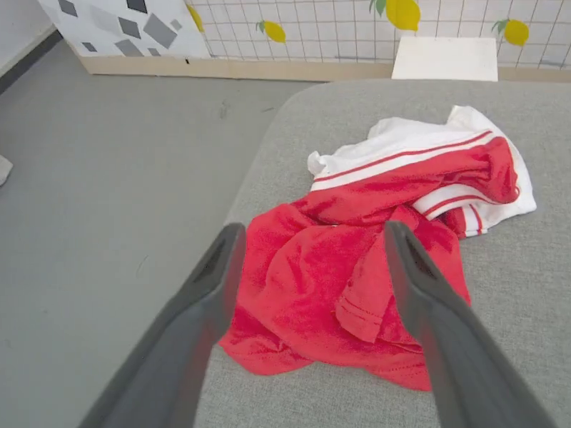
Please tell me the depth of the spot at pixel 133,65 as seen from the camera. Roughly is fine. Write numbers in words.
one hundred twenty-three centimetres
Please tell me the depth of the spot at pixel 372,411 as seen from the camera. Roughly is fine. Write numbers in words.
twenty-three centimetres
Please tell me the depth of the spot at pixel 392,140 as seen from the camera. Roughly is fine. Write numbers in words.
twenty-nine centimetres
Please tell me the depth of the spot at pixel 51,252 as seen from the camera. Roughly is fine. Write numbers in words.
ninety-two centimetres
